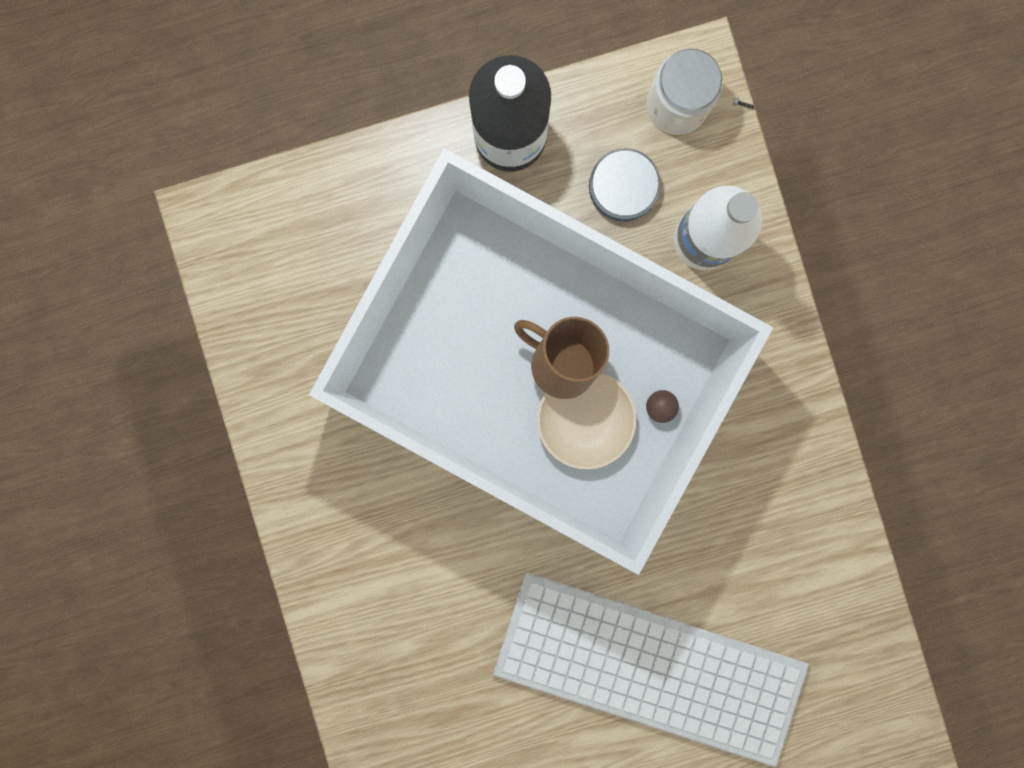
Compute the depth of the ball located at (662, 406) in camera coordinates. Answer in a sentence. The range from the camera to the ball located at (662, 406) is 1.76 meters.
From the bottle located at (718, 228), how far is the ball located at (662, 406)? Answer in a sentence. Between the bottle located at (718, 228) and the ball located at (662, 406), the distance is 0.27 meters.
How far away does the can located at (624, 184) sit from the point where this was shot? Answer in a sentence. The can located at (624, 184) sits 1.77 meters from the camera.
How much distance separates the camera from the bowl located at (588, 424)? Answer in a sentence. The bowl located at (588, 424) sits 1.79 meters from the camera.
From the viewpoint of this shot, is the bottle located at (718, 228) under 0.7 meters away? no
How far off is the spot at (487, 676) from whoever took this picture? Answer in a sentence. The spot at (487, 676) is at a depth of 1.80 meters.
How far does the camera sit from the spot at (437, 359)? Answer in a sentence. In this image, the depth of the spot at (437, 359) is roughly 1.80 meters.
